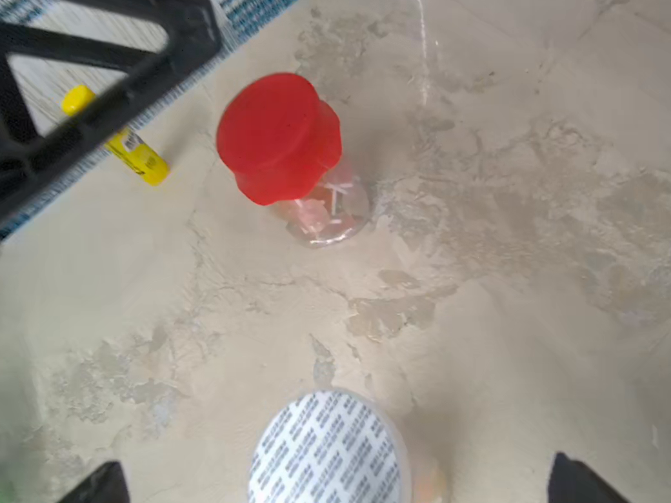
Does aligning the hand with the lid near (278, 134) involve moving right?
no
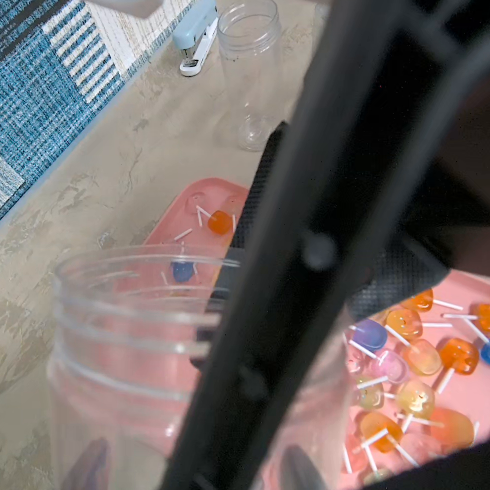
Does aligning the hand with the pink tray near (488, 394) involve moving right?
yes
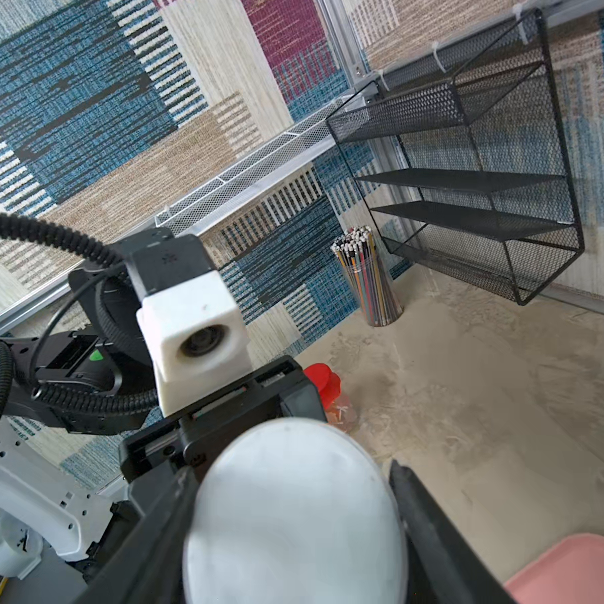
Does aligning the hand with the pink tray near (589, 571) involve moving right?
yes
